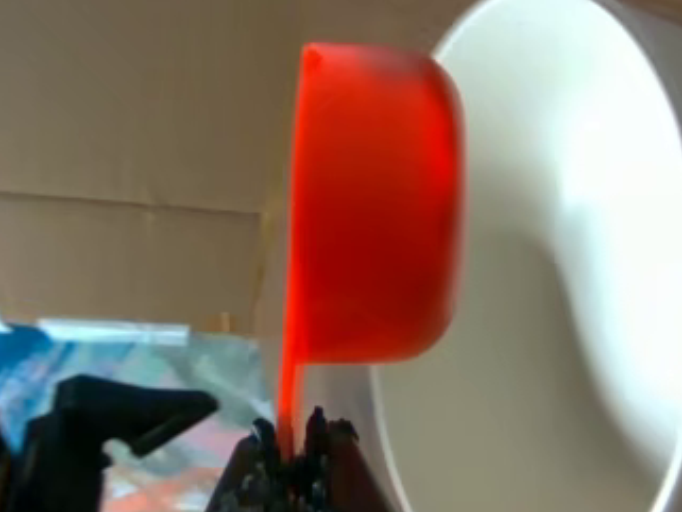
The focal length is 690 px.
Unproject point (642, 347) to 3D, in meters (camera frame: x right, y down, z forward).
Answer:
(0.092, 0.028, 0.221)

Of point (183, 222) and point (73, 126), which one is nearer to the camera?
point (73, 126)

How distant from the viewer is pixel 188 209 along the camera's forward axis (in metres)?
1.010

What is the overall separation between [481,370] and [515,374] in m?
0.012

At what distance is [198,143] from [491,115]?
772mm

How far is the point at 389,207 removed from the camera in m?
0.100

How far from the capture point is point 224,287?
108.9 cm

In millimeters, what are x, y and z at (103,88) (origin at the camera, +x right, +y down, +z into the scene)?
(-322, -227, 899)

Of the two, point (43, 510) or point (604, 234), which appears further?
point (43, 510)

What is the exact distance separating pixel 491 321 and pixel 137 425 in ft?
0.672

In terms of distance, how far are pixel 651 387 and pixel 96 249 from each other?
36.14 inches

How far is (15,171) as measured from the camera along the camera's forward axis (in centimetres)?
92.4

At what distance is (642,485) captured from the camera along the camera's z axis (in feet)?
0.709

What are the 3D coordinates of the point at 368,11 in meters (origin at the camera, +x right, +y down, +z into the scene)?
(0.025, -0.228, 0.641)

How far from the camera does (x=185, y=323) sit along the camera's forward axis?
1108mm

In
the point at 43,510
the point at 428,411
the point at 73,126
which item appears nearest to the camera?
the point at 428,411

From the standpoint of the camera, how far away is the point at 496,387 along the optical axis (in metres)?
0.267

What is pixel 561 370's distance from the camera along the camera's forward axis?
0.847ft

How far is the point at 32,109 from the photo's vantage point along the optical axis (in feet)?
2.924

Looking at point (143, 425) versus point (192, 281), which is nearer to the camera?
point (143, 425)

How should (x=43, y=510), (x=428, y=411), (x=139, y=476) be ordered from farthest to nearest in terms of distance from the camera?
(x=139, y=476) → (x=43, y=510) → (x=428, y=411)

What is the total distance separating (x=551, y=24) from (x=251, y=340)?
99.6 centimetres

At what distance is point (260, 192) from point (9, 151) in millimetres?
358
